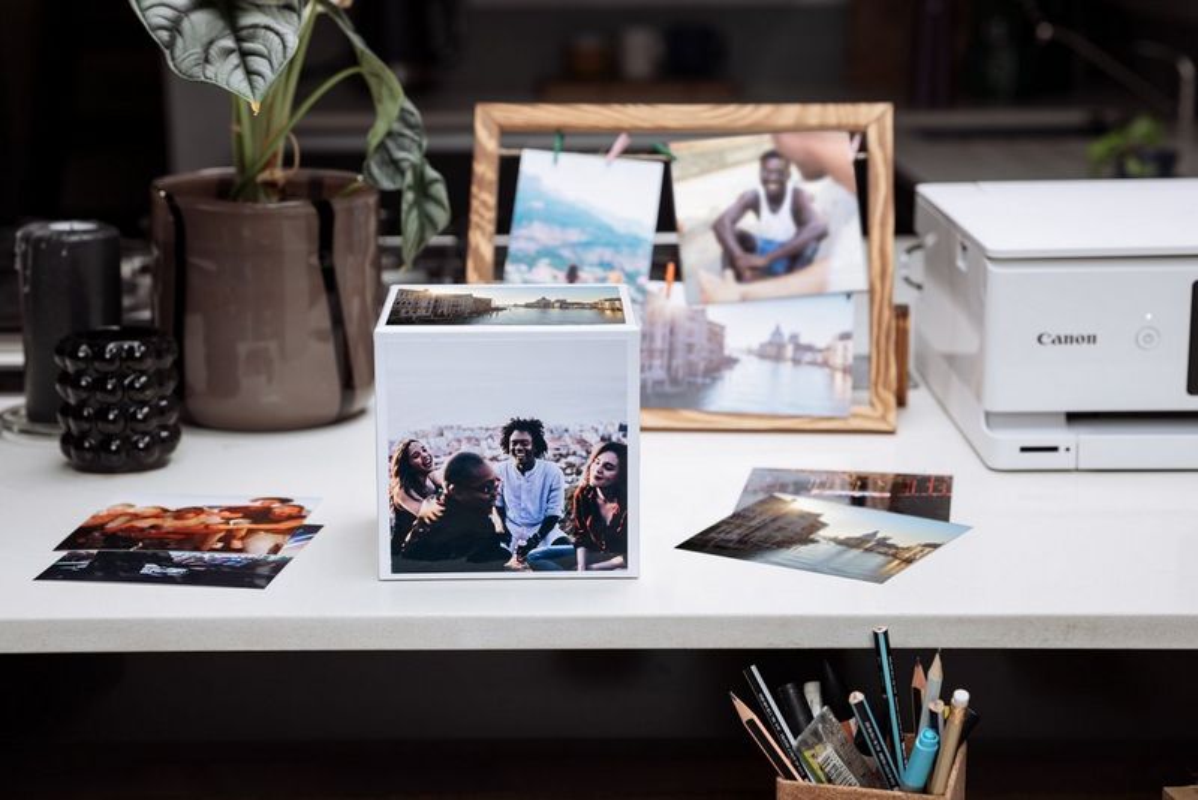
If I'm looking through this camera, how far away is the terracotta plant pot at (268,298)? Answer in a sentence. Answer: The range from the camera to the terracotta plant pot at (268,298) is 1.56 metres.
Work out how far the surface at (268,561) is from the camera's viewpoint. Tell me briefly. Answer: The depth of the surface at (268,561) is 1.37 metres.
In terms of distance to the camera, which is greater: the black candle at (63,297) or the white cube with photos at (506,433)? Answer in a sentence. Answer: Of the black candle at (63,297) and the white cube with photos at (506,433), the one sitting further away is the black candle.
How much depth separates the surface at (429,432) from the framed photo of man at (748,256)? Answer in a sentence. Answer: The camera's distance to the framed photo of man at (748,256) is greater than its distance to the surface at (429,432) by 0.28 metres.
